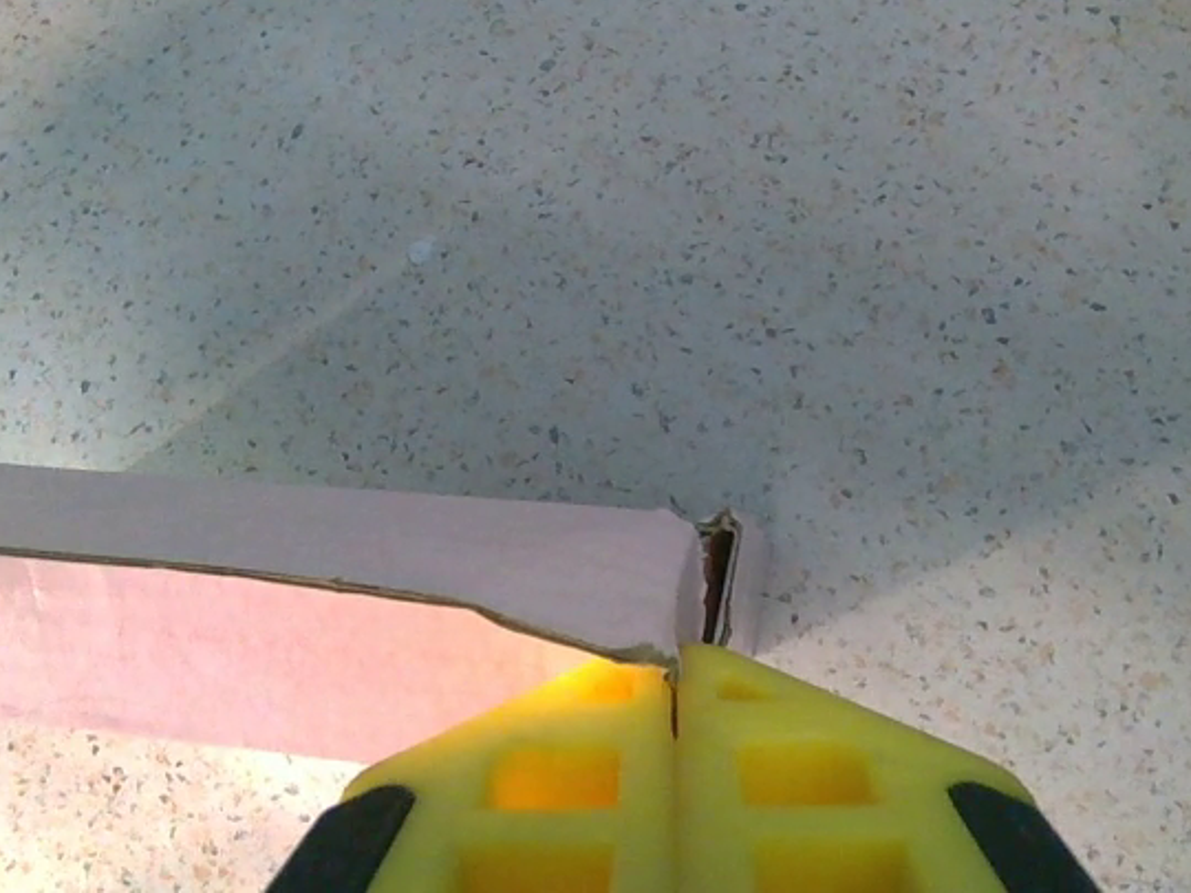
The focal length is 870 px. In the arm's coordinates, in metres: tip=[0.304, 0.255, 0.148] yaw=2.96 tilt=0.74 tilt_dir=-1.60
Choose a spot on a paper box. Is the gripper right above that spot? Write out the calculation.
Paper box: pixel (285, 596)
Going straight down, the gripper lands at: (747, 643)
Error right in the picture ≈ -0.042 m
Error up in the picture ≈ 0.011 m
Picture right, in the arm's axes = (cos(yaw), sin(yaw)) = (cos(2.96), sin(2.96)) = (-0.984, 0.181)
Picture up, in the arm's axes = (-sin(yaw), cos(yaw)) = (-0.181, -0.984)
Move = error right * picture right + error up * picture up = -0.042 * (-0.984, 0.181) + 0.011 * (-0.181, -0.984) = (0.039, -0.018) m
New position = tip + move = (0.304, 0.255) + (0.039, -0.018) = (0.343, 0.237) m
Length of the move = sqrt(0.039^2 + (-0.018)^2) = 0.043 m
Lined up (within 0.02 m)? 0.043 >= 0.02, so no
